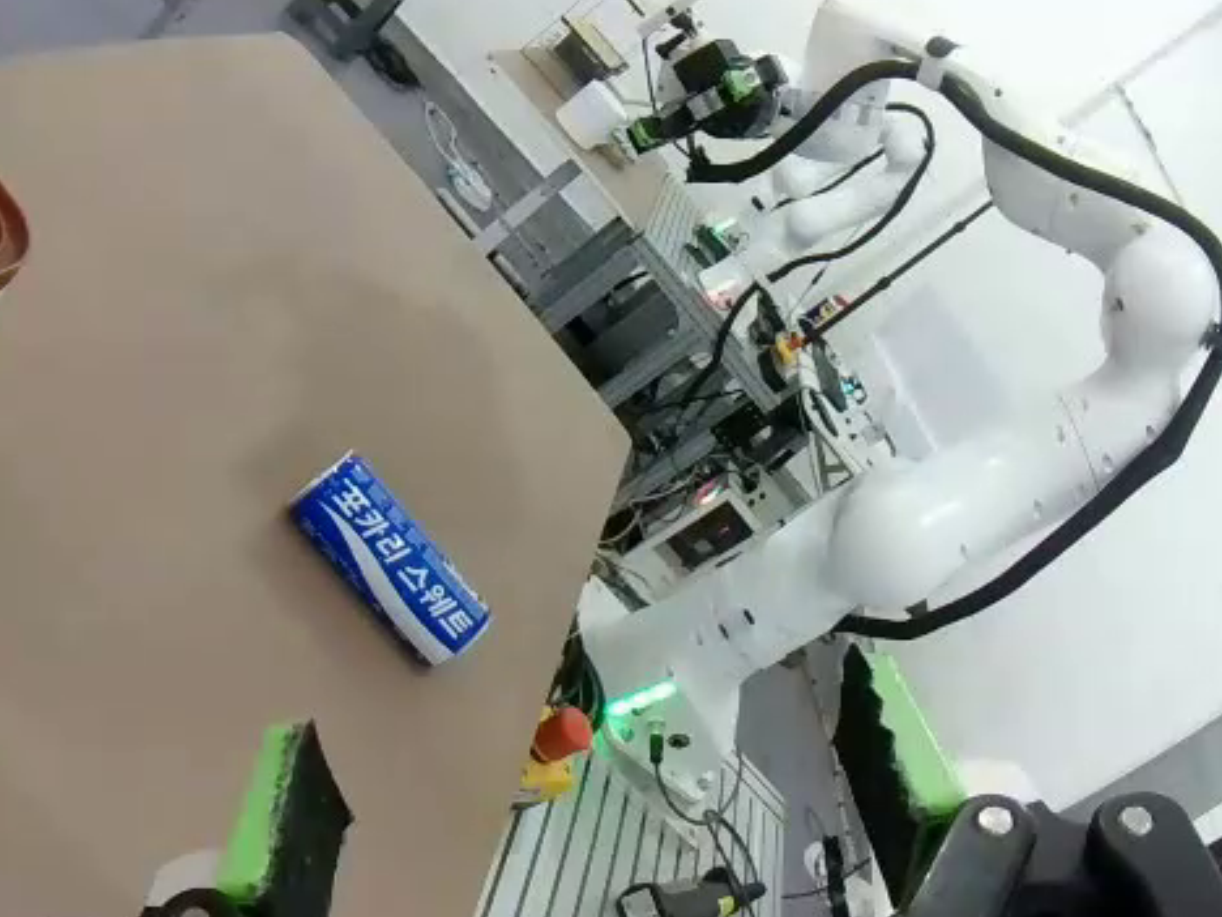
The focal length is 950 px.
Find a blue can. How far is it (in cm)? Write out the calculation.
Pixel: (348, 510)
Edges: (319, 478), (462, 649)
Size in the image = sqrt((462 - 319)^2 + (649 - 478)^2) = 223 px
Real size ≈ 12.8 cm
Distance = focal length * real size / size in the image = 950 * 12.8 / 223 = 54.5 cm
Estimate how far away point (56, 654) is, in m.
0.377
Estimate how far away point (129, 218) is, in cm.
57.0
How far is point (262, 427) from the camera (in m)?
0.572
